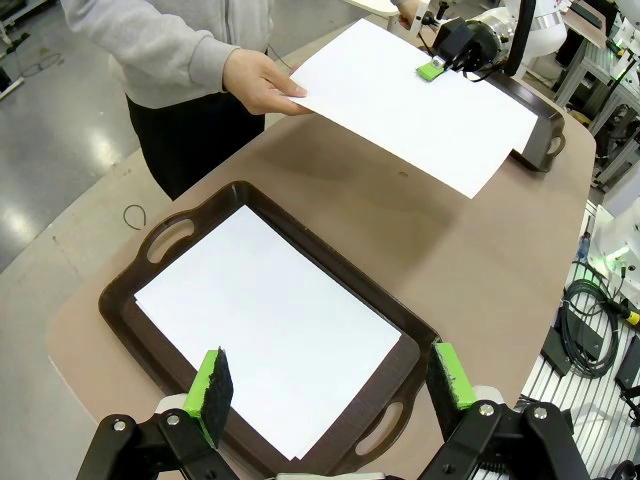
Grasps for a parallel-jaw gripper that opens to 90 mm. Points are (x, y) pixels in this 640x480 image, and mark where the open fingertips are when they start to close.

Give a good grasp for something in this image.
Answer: [[426, 56], [451, 76]]

